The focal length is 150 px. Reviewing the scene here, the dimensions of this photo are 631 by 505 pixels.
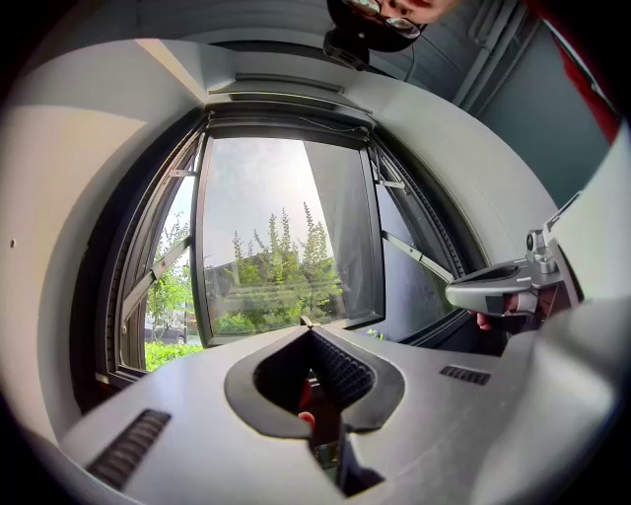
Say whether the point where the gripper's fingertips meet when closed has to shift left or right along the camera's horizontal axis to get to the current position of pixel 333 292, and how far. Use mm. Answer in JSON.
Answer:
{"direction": "right", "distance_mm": 66}

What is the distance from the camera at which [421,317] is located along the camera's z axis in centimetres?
47.4

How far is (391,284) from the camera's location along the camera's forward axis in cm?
60.1

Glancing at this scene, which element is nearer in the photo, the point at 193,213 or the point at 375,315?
the point at 193,213

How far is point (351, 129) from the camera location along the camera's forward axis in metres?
0.52

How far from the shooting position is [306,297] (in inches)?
20.31

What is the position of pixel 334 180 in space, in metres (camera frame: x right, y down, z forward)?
(0.085, -0.292, 0.574)

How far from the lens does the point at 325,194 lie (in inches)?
21.91

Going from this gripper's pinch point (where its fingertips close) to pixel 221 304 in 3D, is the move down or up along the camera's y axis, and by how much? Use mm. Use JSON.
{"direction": "down", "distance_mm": 117}

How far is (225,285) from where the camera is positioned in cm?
43.4

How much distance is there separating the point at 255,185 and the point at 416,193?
0.52 metres

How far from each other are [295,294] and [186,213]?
441mm

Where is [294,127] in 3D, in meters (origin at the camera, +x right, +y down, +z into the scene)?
(-0.077, -0.488, 0.482)

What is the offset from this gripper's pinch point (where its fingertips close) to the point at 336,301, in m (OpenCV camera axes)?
(0.079, 0.136, 0.444)

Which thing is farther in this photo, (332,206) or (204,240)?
(332,206)

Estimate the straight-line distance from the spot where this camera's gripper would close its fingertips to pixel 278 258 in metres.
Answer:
0.40

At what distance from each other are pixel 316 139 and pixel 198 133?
449 millimetres

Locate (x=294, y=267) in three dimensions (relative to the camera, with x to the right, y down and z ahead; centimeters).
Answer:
(-6.8, 5.4, 50.6)

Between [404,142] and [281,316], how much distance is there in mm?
799

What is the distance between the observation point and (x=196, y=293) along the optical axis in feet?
1.25

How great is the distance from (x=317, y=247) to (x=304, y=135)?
1.516 feet

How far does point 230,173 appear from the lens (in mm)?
453

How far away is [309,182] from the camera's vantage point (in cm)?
53.8

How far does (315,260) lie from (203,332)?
17.72 inches

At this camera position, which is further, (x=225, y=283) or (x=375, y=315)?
(x=375, y=315)
